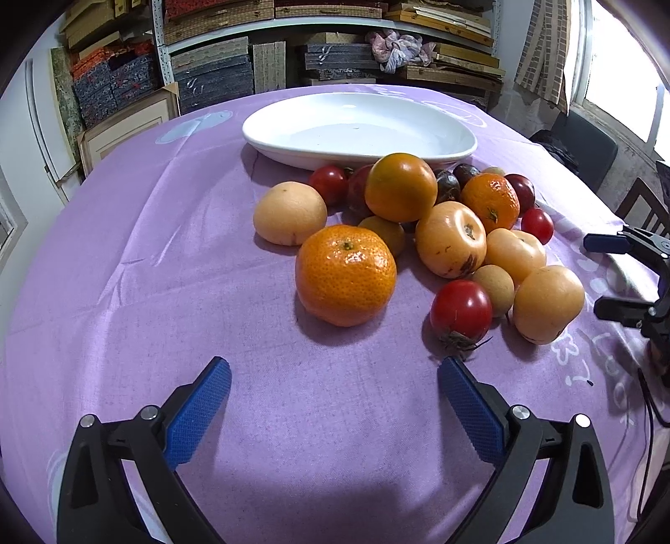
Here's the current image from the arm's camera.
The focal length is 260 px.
Question: Tell me how far into the scene the purple-clothed counter at 125,293 sits, measured from the camera. Give it in centimeters. Answer in JSON.
Answer: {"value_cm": 13.7}

Question: For this image, determine the depth of the spot at pixel 526,399. Give it in centimeters. Answer in JSON.
Answer: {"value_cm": 9.6}

Question: Can you tell how far the spot at pixel 394,400 is from the camera, in centimeters? Answer in JSON.
Answer: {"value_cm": 10.3}

Question: For this image, determine the depth of the spot at pixel 275,124. Give it in centimeters. Answer in JSON.
Answer: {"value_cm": 26.6}

Question: depth of the spot at pixel 495,268
Give it in centimeters. Answer in JSON.
Answer: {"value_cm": 12.1}

